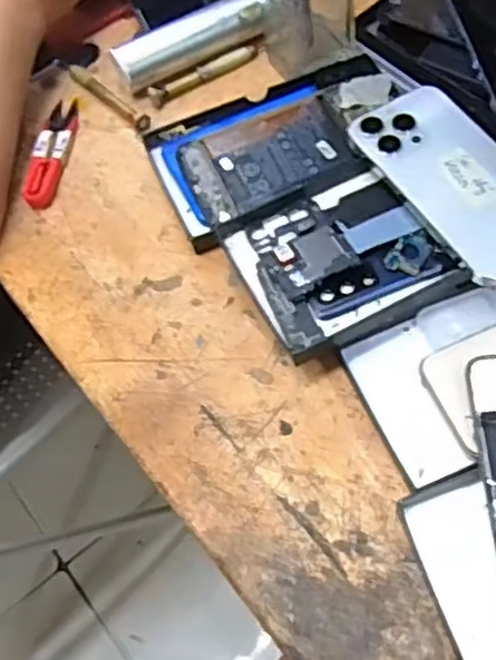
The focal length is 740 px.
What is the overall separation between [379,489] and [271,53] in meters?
0.34

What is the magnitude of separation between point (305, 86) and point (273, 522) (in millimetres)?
308

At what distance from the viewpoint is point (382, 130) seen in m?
0.46

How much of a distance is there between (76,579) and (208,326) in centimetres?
80.0

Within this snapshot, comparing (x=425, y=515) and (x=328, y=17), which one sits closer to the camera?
(x=425, y=515)

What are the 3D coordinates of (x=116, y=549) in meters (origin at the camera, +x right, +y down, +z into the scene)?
(-0.197, 0.335, 1.144)

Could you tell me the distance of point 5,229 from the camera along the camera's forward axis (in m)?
0.52

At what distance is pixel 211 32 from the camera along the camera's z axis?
1.829 feet

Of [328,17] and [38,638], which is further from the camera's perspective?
[38,638]

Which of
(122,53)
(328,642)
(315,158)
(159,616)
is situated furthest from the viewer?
(159,616)

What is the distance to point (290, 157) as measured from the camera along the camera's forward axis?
487mm

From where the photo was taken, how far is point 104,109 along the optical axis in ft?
1.85

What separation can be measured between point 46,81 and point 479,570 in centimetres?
47.0

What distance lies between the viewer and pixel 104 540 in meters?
1.16

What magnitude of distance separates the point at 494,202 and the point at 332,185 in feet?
0.34

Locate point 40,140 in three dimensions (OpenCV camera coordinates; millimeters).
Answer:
(-147, -135, 546)

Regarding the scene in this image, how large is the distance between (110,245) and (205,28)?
18.8cm

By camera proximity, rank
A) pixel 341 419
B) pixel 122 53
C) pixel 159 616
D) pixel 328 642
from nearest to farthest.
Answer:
pixel 328 642 → pixel 341 419 → pixel 122 53 → pixel 159 616

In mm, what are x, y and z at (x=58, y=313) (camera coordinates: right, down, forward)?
(-117, -10, 476)

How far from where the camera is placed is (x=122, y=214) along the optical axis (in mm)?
511

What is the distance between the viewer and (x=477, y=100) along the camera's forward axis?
47.8 centimetres

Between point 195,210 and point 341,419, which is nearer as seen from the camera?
point 341,419

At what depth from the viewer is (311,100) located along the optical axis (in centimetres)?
50.5
